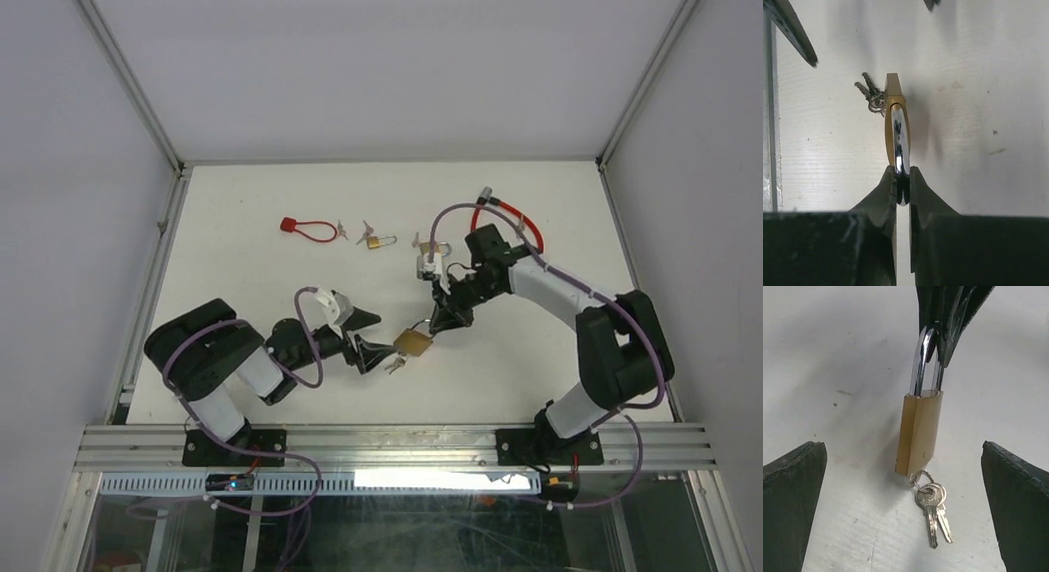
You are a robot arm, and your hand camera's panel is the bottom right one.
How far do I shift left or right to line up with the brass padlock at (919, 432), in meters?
Right by 0.011 meters
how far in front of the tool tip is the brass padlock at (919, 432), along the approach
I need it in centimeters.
3.0 centimeters
